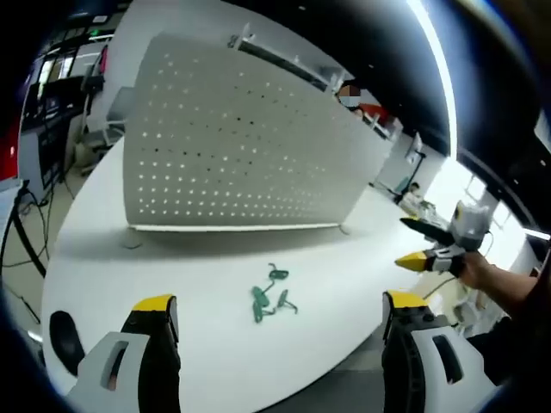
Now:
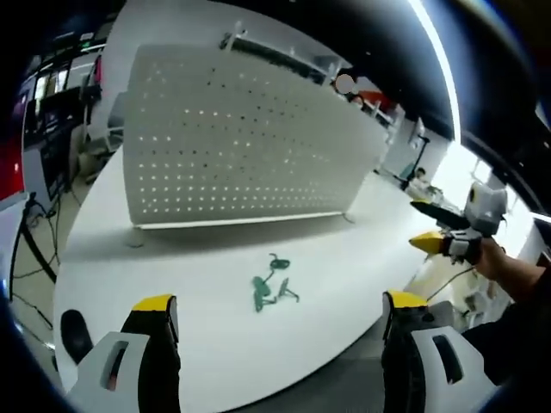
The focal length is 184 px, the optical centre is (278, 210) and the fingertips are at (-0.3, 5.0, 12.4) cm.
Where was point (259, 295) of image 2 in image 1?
[258, 306]
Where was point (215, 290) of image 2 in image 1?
[214, 298]
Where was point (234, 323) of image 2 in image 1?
[233, 333]
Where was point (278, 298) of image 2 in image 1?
[277, 310]
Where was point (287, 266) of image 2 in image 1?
[285, 276]
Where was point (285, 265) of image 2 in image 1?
[284, 276]
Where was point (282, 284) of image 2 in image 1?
[281, 295]
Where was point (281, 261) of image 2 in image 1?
[279, 271]
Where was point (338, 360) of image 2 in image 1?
[334, 372]
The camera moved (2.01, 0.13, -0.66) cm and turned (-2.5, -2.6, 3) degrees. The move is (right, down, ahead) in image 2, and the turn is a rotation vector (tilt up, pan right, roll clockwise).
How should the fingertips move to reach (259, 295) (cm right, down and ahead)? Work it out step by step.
In image 1: (258, 306)
Lens distortion: small
Without the rotation = (258, 306) rotated by (2.5, 2.6, -3) degrees = (271, 296)
Disparity in x = 271 - 259 = 12 px
Pixels from centre = 271 - 278 = -7 px
Depth = (focal length * move right - pixels from centre * move ahead) / disparity = (184 * 2.01 - (-7) * (-0.66)) / 12 = (369.84 - 4.62) / 12 = 365.22 / 12 = 30.4 cm
Right of the camera ~ -3.5 cm
Down from the camera ~ 15.3 cm
From the fingertips = (right, down, depth) - fingertips = (-3.5, 15.3, 30.4) - (-0.3, 5.0, 12.4) = (-3.2, 10.3, 18.0) cm
Would the fingertips close on that exact spot? no
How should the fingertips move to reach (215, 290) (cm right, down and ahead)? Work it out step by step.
In image 1: (214, 298)
Lens distortion: too large to triangulate
Depth ~ 29.0 cm
Right of the camera ~ -11.1 cm
Down from the camera ~ 14.1 cm
From the fingertips = (right, down, depth) - fingertips = (-11.1, 14.1, 29.0) - (-0.3, 5.0, 12.4) = (-10.8, 9.1, 16.6) cm
Would the fingertips close on that exact spot? no
